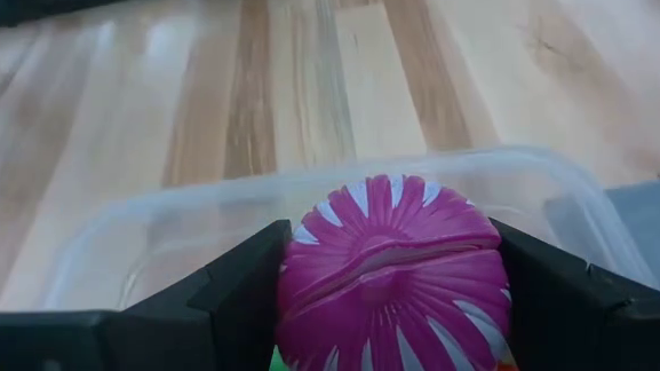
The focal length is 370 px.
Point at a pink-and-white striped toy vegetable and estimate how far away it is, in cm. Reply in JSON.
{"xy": [394, 263], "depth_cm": 6.7}
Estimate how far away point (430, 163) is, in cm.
22.2
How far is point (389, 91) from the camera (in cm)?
26.2
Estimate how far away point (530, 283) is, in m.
0.077
